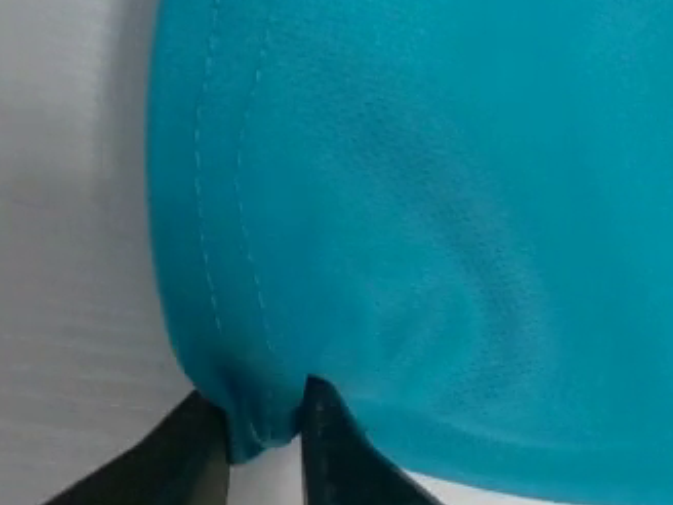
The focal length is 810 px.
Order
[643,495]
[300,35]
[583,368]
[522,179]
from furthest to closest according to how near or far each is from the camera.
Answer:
[643,495], [583,368], [522,179], [300,35]

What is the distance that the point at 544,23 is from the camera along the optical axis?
13.3 cm

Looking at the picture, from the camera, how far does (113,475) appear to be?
0.308 feet

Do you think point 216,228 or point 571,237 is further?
point 571,237

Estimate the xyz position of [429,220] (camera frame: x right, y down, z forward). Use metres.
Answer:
(0.016, -0.005, 0.142)

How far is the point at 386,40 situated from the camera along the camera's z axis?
0.416ft

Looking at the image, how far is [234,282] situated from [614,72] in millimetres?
73

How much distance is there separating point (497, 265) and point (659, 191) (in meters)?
0.034

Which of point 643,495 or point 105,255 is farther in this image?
point 643,495

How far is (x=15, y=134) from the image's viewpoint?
0.119 metres

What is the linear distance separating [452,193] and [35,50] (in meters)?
0.071

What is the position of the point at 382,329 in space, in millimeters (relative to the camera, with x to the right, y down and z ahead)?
(8, 14, 147)

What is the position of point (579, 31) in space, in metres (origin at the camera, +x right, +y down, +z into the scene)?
(0.039, -0.036, 0.135)

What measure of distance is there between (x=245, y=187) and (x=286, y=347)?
0.102ft

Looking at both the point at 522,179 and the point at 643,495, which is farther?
the point at 643,495

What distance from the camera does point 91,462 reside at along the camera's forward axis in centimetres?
14.5

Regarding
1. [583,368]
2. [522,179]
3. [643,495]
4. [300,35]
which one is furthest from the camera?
[643,495]

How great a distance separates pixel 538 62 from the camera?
13.5cm

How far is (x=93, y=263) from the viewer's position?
130mm

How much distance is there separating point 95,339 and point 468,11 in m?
0.081

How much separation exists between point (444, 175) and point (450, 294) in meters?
0.023

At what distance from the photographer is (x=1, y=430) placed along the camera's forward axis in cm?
13.7

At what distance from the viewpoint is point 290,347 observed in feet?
0.473
